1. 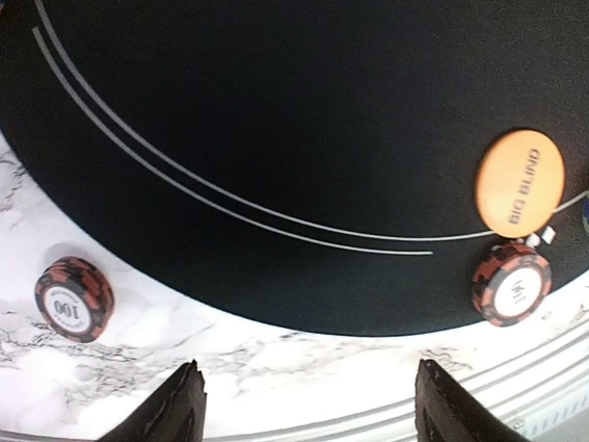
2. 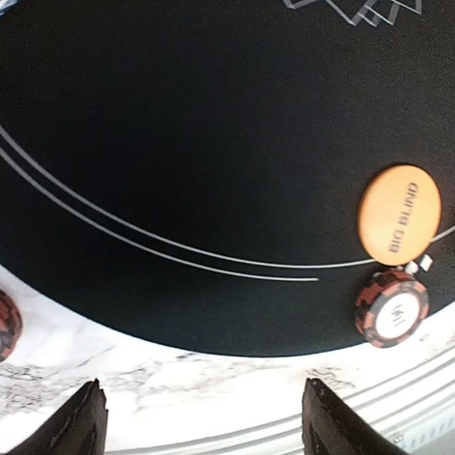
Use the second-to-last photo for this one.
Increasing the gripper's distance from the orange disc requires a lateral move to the left.
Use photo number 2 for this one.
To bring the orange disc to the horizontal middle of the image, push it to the left.
